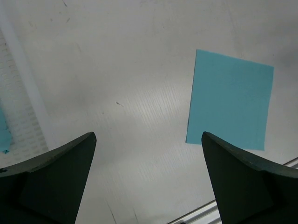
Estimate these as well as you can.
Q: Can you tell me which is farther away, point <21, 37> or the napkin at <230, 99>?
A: the napkin at <230, 99>
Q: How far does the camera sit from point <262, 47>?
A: approximately 42 centimeters
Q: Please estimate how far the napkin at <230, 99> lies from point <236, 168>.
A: approximately 35 centimeters
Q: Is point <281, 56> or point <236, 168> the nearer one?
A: point <236, 168>
